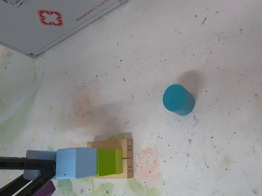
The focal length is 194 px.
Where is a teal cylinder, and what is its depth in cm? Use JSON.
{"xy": [177, 99], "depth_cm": 21.7}
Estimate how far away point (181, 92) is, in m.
0.22
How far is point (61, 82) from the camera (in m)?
0.36
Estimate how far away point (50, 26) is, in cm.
33.3
